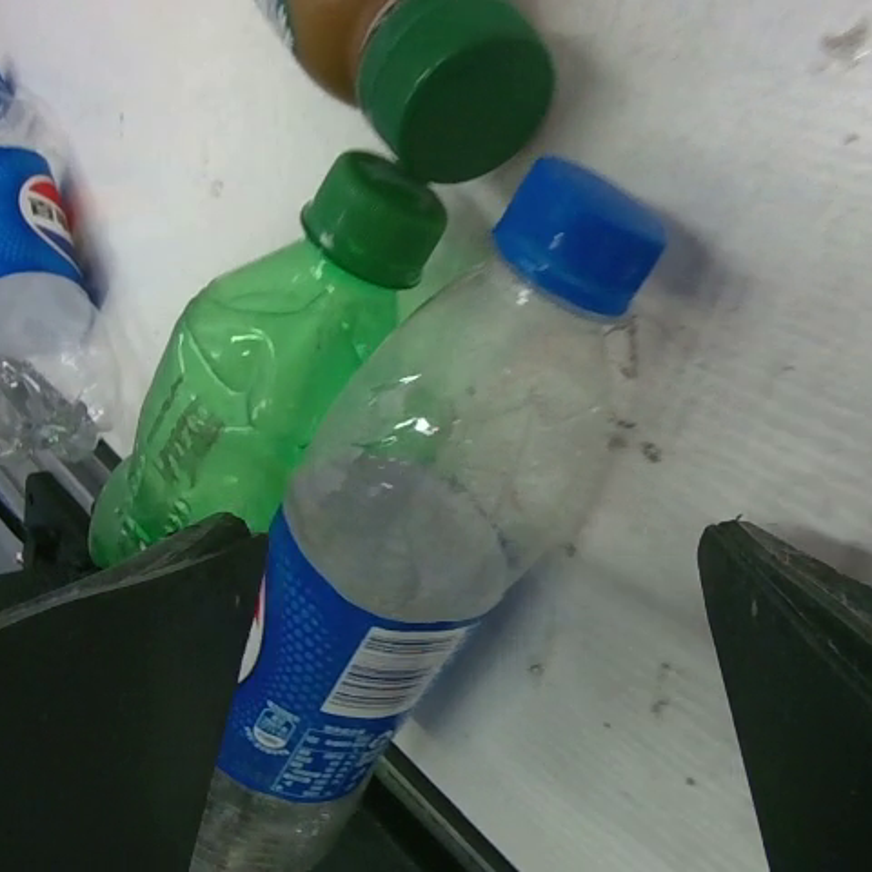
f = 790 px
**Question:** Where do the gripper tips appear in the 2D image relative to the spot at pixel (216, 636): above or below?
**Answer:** The gripper tips appear above the spot at pixel (216, 636) in the 2D image.

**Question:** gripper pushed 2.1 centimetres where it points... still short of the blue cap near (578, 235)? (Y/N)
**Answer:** Y.

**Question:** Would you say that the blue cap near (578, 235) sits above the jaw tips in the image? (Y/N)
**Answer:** Y.

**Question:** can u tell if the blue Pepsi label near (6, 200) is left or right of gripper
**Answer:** left

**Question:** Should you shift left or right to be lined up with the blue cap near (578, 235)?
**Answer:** Pretty sure it's right.

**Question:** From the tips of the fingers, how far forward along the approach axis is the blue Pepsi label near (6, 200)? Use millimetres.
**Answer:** Something like 220 millimetres.

